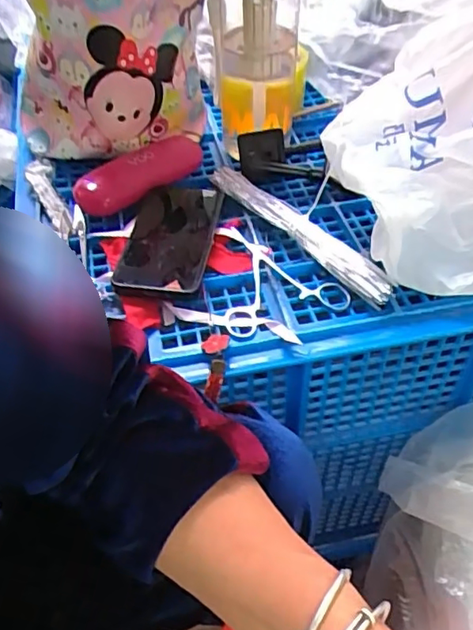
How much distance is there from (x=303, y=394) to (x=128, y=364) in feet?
0.719

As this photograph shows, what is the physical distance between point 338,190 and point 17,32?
43.5cm

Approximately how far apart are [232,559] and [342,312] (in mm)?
267

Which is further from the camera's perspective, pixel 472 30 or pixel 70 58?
pixel 70 58

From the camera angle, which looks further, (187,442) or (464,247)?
(464,247)

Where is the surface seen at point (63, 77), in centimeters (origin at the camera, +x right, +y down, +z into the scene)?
(-17.1, -23.2, 58.1)

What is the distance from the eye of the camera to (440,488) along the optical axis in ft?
1.634

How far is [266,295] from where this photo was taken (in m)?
0.519

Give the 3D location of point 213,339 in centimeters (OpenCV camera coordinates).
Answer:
(-1.9, 2.1, 46.0)

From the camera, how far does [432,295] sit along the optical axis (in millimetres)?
492

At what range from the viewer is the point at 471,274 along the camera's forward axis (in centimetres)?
48.3

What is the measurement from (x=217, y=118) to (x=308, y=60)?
129 mm

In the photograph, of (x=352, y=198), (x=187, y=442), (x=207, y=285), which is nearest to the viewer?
(x=187, y=442)

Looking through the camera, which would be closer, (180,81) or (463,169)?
(463,169)

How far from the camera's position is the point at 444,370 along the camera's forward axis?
1.765 feet

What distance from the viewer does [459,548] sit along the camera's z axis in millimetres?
499

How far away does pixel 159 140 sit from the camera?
646mm

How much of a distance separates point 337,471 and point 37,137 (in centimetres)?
50.4

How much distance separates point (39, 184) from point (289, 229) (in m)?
0.264

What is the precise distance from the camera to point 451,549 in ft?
1.646

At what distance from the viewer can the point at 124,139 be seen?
62.2 centimetres

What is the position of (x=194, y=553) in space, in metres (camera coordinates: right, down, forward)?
(-0.023, 0.130, 0.296)

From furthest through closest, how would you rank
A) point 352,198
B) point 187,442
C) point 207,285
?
point 352,198 > point 207,285 > point 187,442
